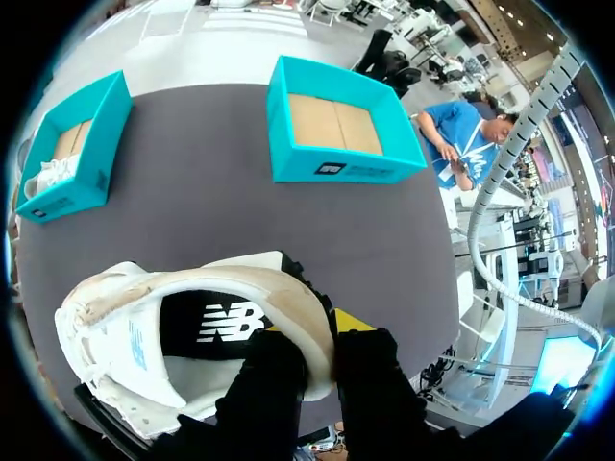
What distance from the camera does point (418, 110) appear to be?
234.6cm

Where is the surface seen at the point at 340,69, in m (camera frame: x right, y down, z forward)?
(0.051, -0.449, 0.408)

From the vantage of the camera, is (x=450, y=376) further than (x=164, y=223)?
Yes

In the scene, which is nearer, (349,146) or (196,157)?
(196,157)

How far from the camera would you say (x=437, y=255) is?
0.64 m

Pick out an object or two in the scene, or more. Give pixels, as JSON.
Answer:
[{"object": "shoe", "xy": [125, 327]}]

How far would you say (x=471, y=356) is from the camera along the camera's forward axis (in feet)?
6.97

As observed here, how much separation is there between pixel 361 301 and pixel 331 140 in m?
0.43

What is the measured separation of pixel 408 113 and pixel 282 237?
2718mm

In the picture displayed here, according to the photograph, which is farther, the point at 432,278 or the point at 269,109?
the point at 432,278

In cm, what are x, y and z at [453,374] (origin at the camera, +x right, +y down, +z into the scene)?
(180.3, 189.6, 184.3)

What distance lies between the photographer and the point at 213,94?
38.5 cm

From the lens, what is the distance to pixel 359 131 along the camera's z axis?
1.856 feet

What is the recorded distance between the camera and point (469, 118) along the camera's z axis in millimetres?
753

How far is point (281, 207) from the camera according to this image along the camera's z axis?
16.66 inches

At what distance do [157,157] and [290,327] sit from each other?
471 mm

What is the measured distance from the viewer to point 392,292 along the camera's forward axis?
51.8 centimetres

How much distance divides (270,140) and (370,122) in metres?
0.37
